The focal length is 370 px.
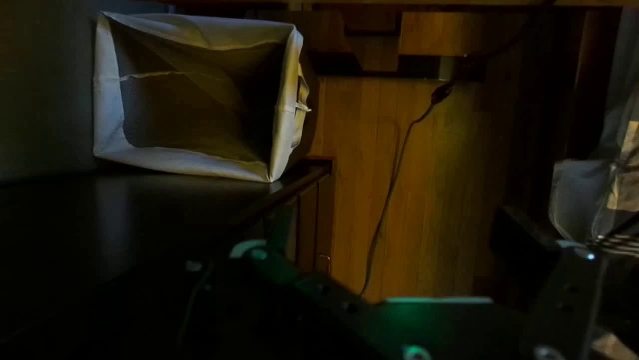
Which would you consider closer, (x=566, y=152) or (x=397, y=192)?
(x=566, y=152)

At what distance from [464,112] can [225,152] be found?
793 mm

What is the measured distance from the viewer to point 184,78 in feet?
3.395

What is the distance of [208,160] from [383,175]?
66.9cm

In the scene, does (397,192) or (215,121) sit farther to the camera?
(397,192)

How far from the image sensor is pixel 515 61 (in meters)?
1.161

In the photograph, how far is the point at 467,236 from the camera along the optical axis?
4.184 feet

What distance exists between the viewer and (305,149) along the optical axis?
3.492 ft

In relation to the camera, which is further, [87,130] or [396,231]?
[396,231]

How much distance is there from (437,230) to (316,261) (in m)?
0.440

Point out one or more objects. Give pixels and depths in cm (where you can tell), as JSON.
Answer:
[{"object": "white fabric basket", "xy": [282, 115], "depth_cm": 77.0}, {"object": "cable", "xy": [384, 215]}]

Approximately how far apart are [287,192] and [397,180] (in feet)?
2.108

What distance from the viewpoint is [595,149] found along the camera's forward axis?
0.798m

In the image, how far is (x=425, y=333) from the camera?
83 millimetres

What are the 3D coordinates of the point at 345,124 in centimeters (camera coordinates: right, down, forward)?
(8.2, -20.1, 129.5)

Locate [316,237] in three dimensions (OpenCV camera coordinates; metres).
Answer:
(-0.019, 0.179, 1.164)

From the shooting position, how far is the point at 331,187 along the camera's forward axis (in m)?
1.298

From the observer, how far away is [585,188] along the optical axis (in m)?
0.760
